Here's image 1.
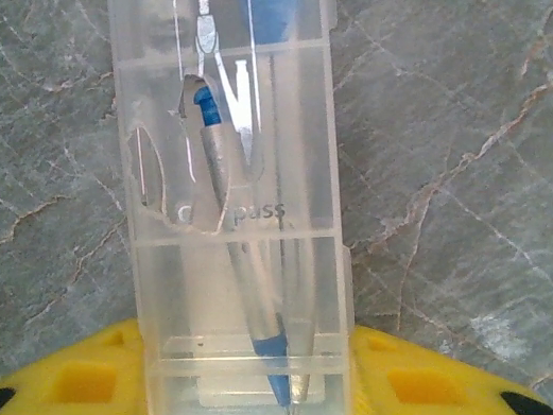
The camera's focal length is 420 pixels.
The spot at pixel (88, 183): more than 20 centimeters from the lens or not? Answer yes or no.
No.

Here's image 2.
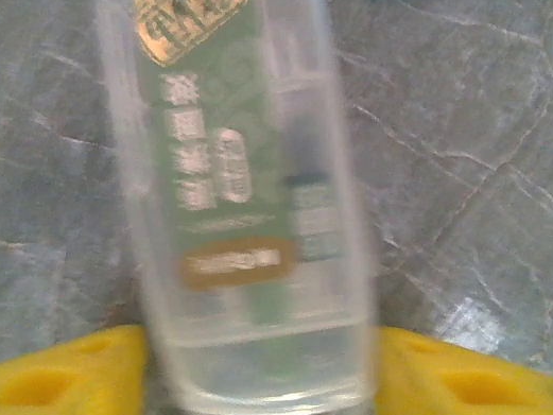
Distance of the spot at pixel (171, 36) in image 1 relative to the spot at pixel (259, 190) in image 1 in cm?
A straight line from the spot at pixel (259, 190) in image 1 to the spot at pixel (171, 36) in image 1 would be 3.5 centimeters long.

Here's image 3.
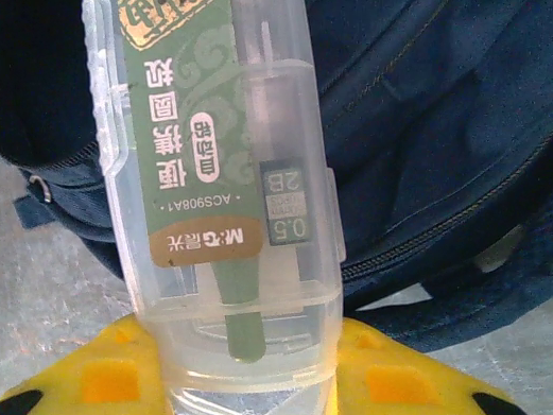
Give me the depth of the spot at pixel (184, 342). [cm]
The camera sees the spot at pixel (184, 342) at a depth of 8.2 centimeters.

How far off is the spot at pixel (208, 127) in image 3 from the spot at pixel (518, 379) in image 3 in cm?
The Euclidean distance from the spot at pixel (518, 379) in image 3 to the spot at pixel (208, 127) in image 3 measures 18.1 centimeters.

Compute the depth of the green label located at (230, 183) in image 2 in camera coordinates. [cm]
The green label located at (230, 183) in image 2 is at a depth of 9.1 centimeters.

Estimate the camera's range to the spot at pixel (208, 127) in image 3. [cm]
From the lens, the spot at pixel (208, 127) in image 3 is about 7.4 centimeters away.

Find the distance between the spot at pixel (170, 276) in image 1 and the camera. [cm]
The range from the camera to the spot at pixel (170, 276) in image 1 is 8.2 centimeters.

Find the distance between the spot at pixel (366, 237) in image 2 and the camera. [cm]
The range from the camera to the spot at pixel (366, 237) in image 2 is 9.5 centimeters.

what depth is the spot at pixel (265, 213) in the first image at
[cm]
The depth of the spot at pixel (265, 213) in the first image is 8.0 centimeters.

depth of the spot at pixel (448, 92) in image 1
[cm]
The depth of the spot at pixel (448, 92) in image 1 is 8.9 centimeters.

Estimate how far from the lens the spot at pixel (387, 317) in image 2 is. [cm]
The spot at pixel (387, 317) in image 2 lies at roughly 9.6 centimeters from the camera.

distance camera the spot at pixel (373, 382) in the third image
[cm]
The camera depth at the spot at pixel (373, 382) in the third image is 7.2 centimeters.

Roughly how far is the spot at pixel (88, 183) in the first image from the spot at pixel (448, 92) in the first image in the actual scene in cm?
The spot at pixel (88, 183) in the first image and the spot at pixel (448, 92) in the first image are 8.4 centimeters apart.

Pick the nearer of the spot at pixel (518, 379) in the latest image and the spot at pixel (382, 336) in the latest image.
Looking at the spot at pixel (518, 379) in the latest image and the spot at pixel (382, 336) in the latest image, the camera sits closer to the spot at pixel (382, 336) in the latest image.

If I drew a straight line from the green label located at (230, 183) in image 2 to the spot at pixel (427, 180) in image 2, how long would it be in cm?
The vector from the green label located at (230, 183) in image 2 to the spot at pixel (427, 180) in image 2 has a length of 4.4 centimeters.

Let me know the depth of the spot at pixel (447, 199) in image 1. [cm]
From where the picture was taken, the spot at pixel (447, 199) in image 1 is about 9.2 centimeters away.

